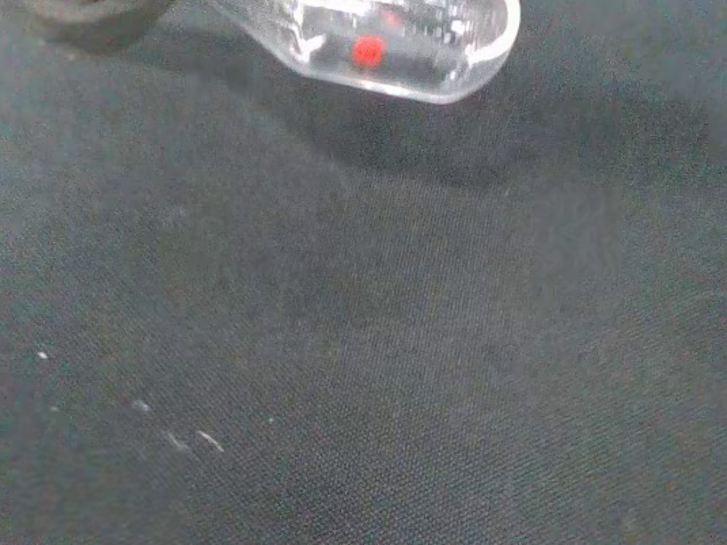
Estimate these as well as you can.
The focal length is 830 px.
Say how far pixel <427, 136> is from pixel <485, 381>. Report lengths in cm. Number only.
6.1
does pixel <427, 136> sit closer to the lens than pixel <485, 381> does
no
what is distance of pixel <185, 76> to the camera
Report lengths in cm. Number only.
20.2
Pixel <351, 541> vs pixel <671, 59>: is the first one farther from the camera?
no
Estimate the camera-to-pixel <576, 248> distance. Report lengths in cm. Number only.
18.0
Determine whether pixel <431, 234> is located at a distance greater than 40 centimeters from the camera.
no
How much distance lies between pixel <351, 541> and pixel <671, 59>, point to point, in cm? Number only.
13.9
